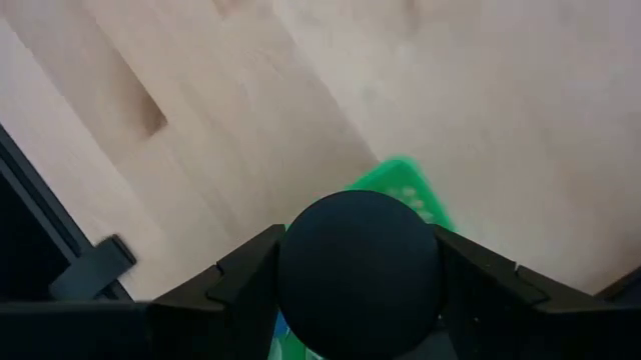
Of the pair the black round disc located at (358, 261) and the spot at (133, 171), the one farther out is the spot at (133, 171).
Between the spot at (389, 247) and the spot at (438, 16), the more distant from the lens is the spot at (438, 16).
From the viewpoint of this photo, the spot at (324, 142) is twenty-two centimetres away.
Measured from the camera, the spot at (51, 268) is twenty-three centimetres away.
Depth-wise, of the spot at (344, 329) and the spot at (27, 267), the nearer is the spot at (344, 329).
The segment joining the black round disc located at (358, 261) and the spot at (389, 247) has a length of one centimetre.
The estimated distance from the spot at (324, 142) to the spot at (27, 267) is twenty-two centimetres.
A straight line from the spot at (51, 268) to the spot at (344, 329) would be twenty-four centimetres long.
